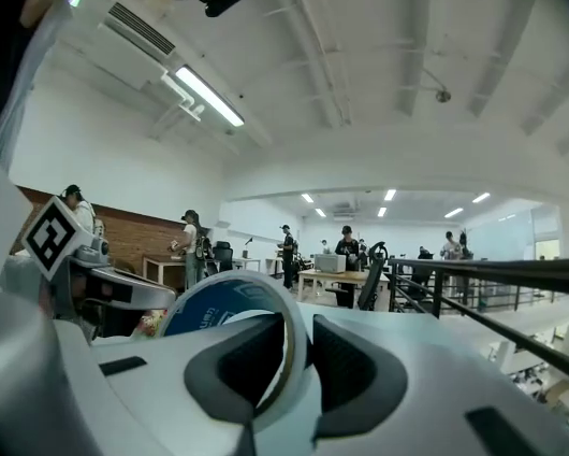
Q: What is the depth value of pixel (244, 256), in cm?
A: About 458 centimeters.
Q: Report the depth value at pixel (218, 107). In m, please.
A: It's about 1.90 meters away.
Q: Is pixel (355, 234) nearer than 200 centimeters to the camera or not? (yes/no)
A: no
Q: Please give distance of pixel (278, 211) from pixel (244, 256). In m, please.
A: About 2.28 meters apart.
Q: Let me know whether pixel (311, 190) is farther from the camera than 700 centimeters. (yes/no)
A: no
